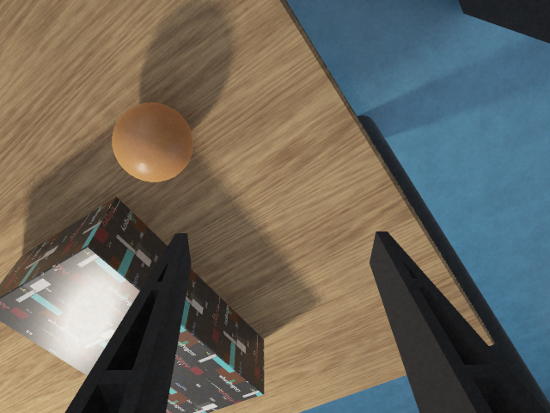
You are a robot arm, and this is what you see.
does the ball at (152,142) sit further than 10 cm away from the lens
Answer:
Yes.
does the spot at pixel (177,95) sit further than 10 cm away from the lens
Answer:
Yes.
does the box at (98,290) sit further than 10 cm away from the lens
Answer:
Yes.
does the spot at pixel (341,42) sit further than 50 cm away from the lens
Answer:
Yes.
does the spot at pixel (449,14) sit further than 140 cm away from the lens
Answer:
No.
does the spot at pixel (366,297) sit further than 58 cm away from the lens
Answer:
No.
